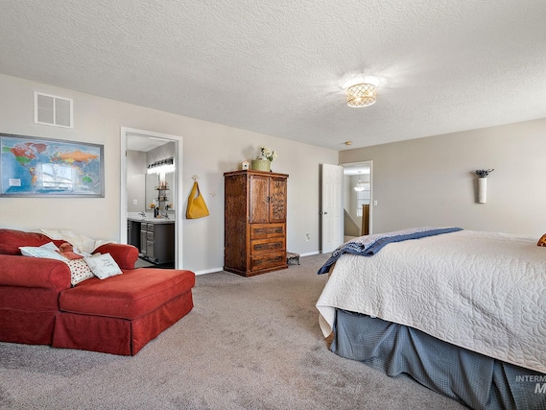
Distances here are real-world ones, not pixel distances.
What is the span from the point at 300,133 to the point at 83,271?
393cm

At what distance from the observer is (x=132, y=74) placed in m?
2.83

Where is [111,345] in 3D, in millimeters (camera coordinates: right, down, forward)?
(-1178, 1025, 2089)

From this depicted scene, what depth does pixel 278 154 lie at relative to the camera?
5498 mm

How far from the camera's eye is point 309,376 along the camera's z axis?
1.80 metres

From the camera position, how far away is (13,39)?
2.27 meters

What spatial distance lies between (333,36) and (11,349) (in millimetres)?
3365

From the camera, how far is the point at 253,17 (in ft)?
6.37

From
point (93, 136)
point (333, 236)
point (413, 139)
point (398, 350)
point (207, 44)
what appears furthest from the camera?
point (333, 236)

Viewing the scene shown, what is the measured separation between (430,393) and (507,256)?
2.99 feet

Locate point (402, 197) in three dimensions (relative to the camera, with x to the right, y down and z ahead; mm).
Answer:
(2613, -157, 5625)

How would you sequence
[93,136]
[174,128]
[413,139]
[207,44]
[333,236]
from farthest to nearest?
[333,236] > [413,139] > [174,128] > [93,136] > [207,44]

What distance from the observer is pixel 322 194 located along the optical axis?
6.22 meters

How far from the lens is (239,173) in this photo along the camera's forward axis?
440 centimetres

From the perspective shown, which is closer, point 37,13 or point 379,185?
point 37,13

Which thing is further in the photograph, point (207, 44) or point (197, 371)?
point (207, 44)

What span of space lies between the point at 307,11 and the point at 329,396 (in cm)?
240

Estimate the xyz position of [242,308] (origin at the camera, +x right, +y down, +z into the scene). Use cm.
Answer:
(-32, 110, 299)

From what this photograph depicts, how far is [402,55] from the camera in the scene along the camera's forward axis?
7.86 ft

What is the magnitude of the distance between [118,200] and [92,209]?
11.9 inches

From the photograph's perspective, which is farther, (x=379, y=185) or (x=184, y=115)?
(x=379, y=185)

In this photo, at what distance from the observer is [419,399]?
1.58 metres

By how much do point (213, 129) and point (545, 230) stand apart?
5.27 meters
